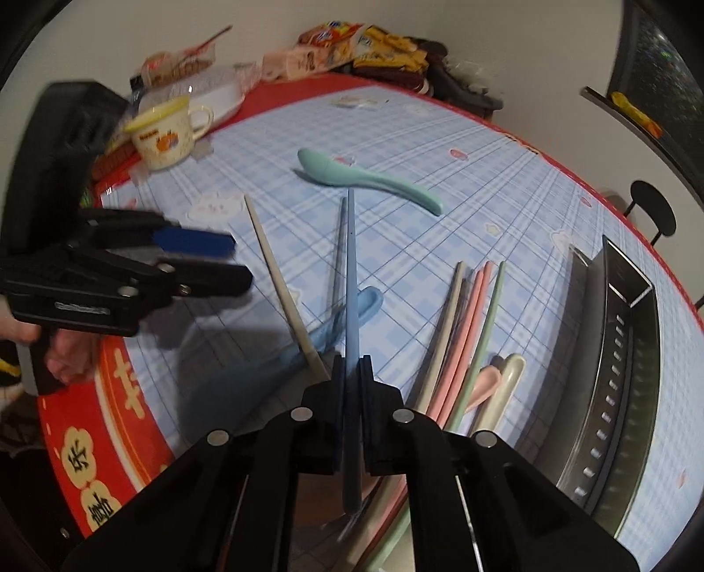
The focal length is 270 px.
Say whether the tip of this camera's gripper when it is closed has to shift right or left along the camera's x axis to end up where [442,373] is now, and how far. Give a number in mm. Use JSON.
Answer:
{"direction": "right", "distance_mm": 50}

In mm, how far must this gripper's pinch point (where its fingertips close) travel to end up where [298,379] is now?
39

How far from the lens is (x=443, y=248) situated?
0.207 m

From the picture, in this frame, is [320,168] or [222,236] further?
[320,168]

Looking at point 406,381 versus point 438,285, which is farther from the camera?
point 438,285

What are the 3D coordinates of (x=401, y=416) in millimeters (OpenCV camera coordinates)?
(17, 40, 80)

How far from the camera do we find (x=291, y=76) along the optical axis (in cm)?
53.2

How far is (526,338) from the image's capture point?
0.164 metres

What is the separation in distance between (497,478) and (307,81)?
2.488ft

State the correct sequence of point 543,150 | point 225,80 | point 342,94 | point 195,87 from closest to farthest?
point 195,87 < point 225,80 < point 342,94 < point 543,150

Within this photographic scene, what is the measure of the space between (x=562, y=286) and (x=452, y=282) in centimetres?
11.8

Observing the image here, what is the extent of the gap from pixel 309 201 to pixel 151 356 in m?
0.185

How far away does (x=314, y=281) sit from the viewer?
0.187 meters

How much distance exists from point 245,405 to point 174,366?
60mm

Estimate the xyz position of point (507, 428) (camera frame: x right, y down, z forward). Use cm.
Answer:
(9.6, 8.3, 13.0)

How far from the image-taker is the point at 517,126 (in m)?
0.835

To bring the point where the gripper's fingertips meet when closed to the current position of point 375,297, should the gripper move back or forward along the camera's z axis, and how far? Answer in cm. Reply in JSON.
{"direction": "forward", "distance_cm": 4.8}

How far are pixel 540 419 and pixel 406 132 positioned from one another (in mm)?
374

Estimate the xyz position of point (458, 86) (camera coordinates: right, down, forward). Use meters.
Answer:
(0.376, -0.715, 0.684)

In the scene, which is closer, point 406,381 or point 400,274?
point 406,381

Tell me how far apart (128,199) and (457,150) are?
453 millimetres

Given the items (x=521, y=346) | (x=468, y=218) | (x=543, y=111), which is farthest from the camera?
(x=543, y=111)

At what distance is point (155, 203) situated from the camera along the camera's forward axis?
9.67 inches

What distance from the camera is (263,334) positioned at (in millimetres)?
163

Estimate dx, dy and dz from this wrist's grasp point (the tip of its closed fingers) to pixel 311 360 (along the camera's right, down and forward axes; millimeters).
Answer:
(-23, 2, 21)

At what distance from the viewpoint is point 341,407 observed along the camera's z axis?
86mm

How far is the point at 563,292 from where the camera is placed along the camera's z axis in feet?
0.613
